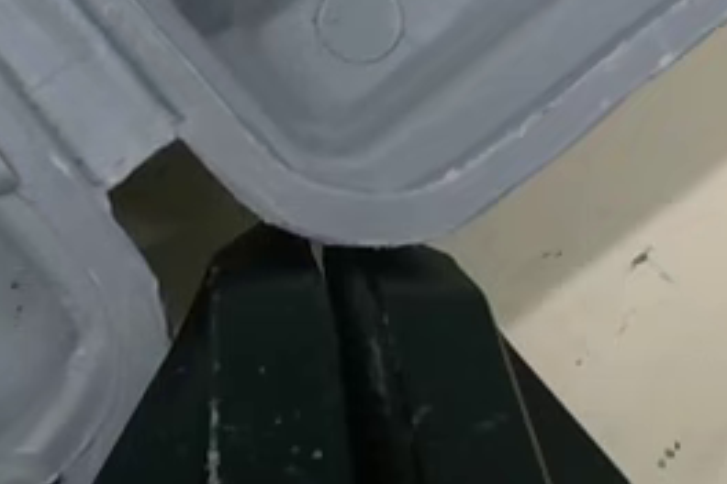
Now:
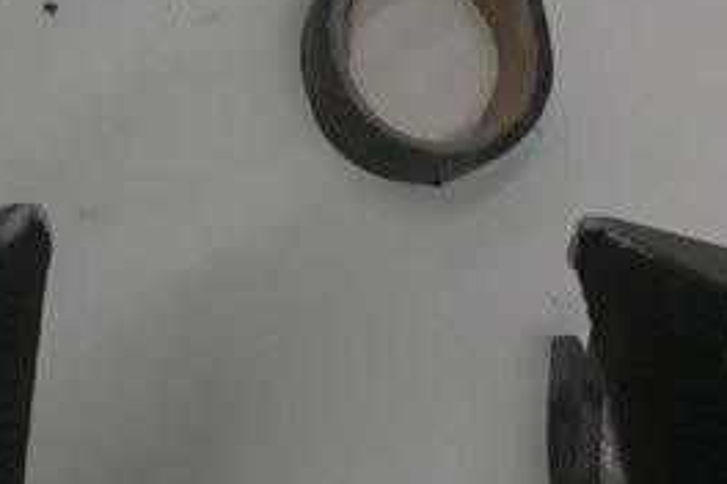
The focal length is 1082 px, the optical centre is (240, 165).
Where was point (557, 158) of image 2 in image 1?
out of view
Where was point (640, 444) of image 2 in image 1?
on the gripper
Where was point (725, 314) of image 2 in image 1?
on the gripper
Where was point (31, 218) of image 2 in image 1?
on the gripper
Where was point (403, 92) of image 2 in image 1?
out of view
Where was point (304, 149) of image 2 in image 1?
out of view
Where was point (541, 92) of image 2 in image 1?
out of view
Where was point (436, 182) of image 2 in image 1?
out of view
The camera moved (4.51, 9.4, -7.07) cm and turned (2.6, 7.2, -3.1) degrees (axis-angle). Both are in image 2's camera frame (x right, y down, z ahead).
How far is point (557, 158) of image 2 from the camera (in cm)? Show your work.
Match in image 1: out of view, so can't triangulate
Estimated depth ≈ 18.3 cm
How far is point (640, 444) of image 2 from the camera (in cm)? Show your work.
Match in image 1: it moves with the camera, so can't triangulate
Estimated depth ≈ 9.2 cm
